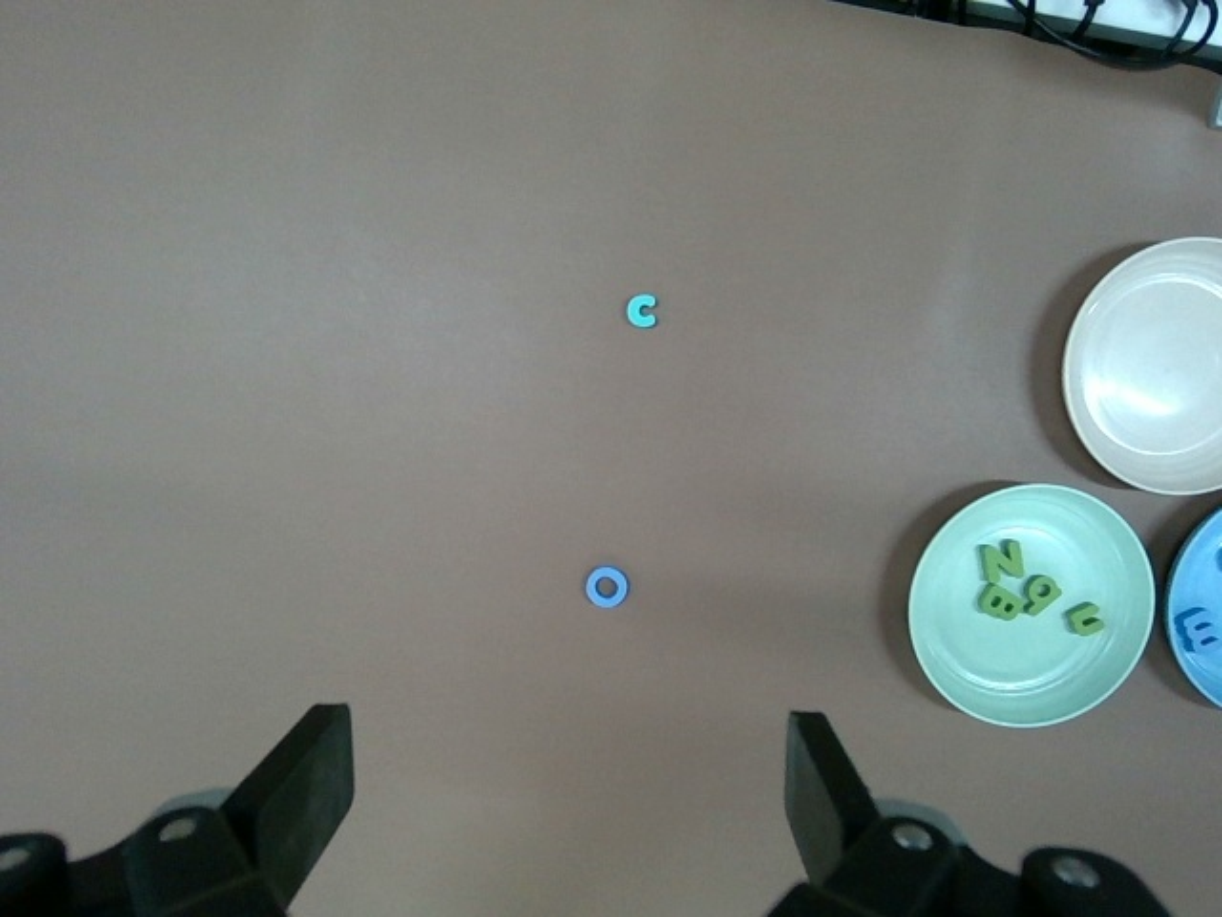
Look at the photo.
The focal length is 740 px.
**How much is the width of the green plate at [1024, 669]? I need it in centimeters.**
19.6 centimeters

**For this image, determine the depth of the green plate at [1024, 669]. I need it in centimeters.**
60.7 centimeters

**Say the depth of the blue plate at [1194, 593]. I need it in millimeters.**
599 millimeters

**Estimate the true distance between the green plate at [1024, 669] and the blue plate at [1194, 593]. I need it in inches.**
5.9 inches

